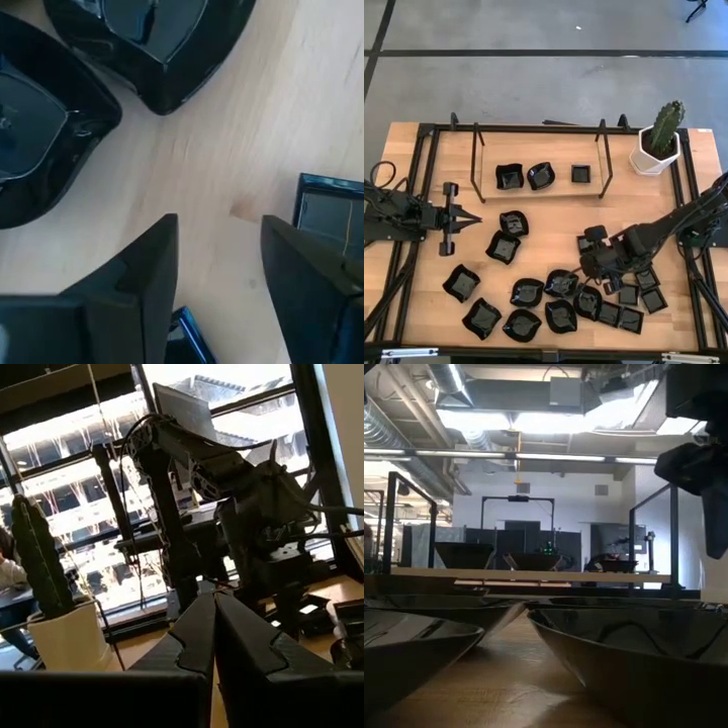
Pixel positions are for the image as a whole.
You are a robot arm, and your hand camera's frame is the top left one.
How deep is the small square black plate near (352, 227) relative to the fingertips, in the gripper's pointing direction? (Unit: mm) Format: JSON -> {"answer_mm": 52}
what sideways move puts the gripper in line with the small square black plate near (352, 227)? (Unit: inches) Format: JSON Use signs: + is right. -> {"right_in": 2.9}
